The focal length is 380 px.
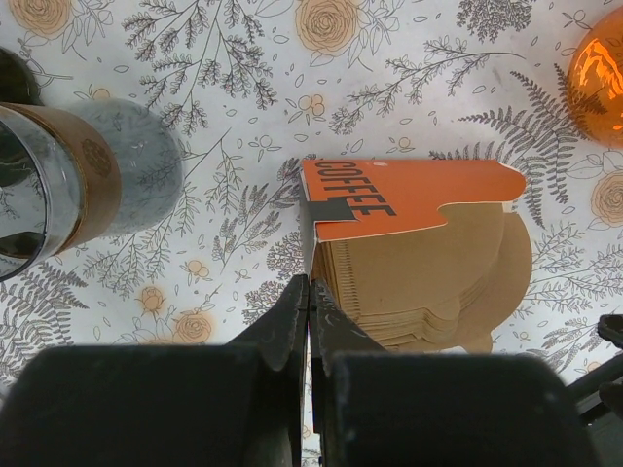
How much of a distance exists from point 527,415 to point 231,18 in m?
0.27

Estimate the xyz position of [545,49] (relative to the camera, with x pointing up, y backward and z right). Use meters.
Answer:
(0.121, -0.242, 0.150)

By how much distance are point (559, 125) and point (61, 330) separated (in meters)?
0.40

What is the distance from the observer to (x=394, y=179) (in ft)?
0.64

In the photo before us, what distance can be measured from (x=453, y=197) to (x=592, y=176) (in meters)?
0.16

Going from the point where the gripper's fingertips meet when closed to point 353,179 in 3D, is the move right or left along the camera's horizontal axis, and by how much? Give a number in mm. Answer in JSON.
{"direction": "right", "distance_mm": 23}

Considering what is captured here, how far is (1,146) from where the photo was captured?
0.494 ft

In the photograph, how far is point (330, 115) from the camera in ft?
0.83

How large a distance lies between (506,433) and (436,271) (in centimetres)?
15.3

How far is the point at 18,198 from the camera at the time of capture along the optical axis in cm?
15.8

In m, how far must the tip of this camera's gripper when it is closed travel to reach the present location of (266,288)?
0.14

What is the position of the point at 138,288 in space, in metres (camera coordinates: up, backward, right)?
(-0.039, -0.288, -0.133)

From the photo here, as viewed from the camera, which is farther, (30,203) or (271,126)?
(271,126)

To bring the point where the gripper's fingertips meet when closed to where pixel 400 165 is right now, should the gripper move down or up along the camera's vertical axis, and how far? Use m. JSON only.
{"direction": "up", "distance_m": 0.062}

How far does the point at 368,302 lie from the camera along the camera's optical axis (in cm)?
16.2

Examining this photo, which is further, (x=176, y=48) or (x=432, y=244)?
(x=176, y=48)

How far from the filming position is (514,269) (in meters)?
0.19

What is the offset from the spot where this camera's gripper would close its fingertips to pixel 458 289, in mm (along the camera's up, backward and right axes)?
(-5, -26, 69)

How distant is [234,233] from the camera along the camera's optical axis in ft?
0.91

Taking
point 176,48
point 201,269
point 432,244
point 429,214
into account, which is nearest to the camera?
point 429,214

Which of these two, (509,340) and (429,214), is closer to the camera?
(429,214)

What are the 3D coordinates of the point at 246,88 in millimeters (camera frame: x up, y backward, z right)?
(99, -250, -44)

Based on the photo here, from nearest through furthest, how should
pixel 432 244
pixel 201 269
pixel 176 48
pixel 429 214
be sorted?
pixel 429 214 → pixel 432 244 → pixel 176 48 → pixel 201 269

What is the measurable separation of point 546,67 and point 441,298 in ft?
0.60

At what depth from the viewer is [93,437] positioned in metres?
0.03

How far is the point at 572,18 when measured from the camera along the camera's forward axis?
23.8cm

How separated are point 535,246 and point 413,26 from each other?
17.7 centimetres
